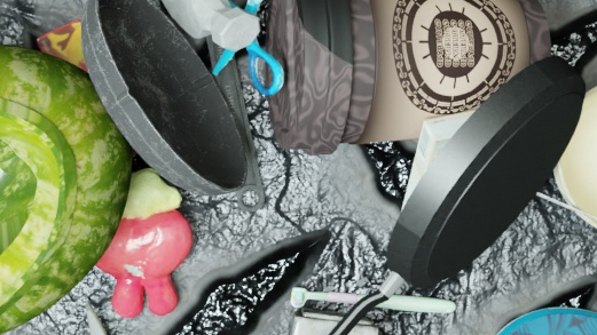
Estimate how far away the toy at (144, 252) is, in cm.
92.1
